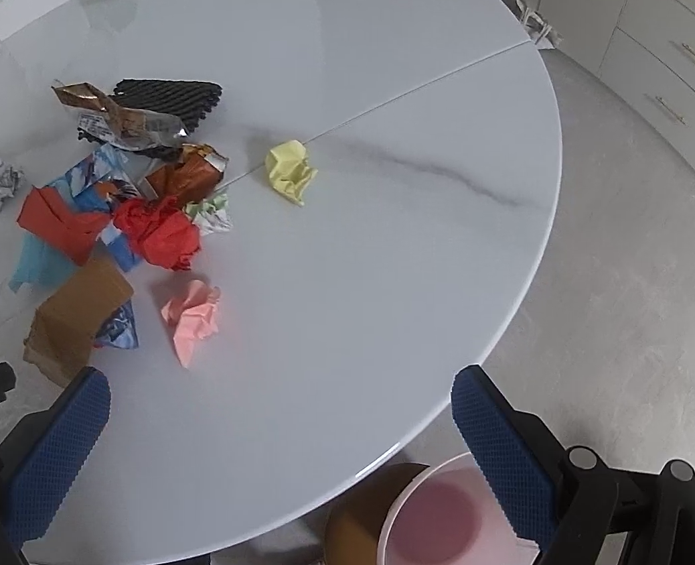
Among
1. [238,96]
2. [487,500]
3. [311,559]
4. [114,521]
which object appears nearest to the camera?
[114,521]

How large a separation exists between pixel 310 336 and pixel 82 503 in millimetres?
206

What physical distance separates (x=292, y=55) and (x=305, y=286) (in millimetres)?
282

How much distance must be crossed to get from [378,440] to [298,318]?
0.321 ft

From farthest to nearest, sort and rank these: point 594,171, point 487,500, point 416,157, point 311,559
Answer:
point 594,171 → point 311,559 → point 487,500 → point 416,157

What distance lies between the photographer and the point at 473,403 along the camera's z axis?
10.2cm

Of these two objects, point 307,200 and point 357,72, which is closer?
point 307,200

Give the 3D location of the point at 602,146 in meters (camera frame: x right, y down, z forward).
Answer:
(1.043, -0.504, 1.354)

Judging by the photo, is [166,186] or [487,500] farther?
[487,500]

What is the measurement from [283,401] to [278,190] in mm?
156

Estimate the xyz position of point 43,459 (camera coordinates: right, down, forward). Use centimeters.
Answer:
(-6.3, 4.0, 6.5)

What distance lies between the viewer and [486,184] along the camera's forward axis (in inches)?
12.97

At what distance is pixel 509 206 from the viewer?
1.051 feet

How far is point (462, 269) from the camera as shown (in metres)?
0.30

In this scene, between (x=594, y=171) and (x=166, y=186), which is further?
(x=594, y=171)

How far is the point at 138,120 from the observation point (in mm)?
257

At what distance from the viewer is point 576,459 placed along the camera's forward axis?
7.3 centimetres

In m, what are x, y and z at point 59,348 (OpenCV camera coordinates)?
(-0.180, 0.046, 0.215)

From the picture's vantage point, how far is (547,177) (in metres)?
0.34

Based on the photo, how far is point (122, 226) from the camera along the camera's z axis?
25.8cm

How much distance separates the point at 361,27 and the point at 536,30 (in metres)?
1.66

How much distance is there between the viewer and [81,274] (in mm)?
237

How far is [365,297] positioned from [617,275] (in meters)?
1.21
